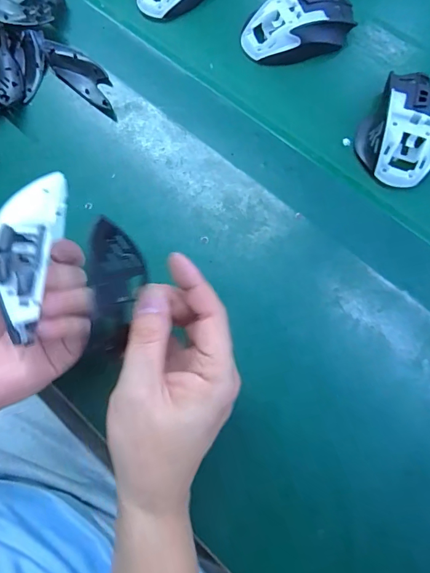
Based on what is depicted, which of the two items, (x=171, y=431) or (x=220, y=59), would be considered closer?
(x=171, y=431)

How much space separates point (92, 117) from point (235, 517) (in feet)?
1.224

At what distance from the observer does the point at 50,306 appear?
0.258 meters

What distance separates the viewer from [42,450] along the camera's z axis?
42.7 cm

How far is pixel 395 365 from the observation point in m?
0.338

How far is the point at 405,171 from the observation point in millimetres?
362

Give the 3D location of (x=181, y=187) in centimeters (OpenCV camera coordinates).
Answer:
(-3.2, -9.5, 36.8)

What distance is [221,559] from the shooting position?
0.322 meters

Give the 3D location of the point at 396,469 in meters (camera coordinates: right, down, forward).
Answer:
(0.136, 0.135, 0.325)

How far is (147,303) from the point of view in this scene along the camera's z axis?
25.5 cm

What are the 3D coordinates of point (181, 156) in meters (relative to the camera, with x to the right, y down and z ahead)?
(-0.033, -0.127, 0.373)

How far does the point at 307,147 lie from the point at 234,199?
3.65 inches

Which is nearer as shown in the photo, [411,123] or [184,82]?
[411,123]

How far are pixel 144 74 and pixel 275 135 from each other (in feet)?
0.498

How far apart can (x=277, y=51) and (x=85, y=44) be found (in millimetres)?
203

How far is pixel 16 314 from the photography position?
0.766ft

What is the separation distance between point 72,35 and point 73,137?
0.126m

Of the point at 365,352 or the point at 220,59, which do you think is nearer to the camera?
the point at 365,352

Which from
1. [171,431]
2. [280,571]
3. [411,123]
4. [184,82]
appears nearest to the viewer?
[171,431]

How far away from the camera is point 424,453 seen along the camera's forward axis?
327 millimetres

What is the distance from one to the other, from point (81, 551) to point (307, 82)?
0.478 metres

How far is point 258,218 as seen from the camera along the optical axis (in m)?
0.360

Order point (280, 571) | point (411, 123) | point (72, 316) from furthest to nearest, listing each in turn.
point (411, 123) → point (280, 571) → point (72, 316)
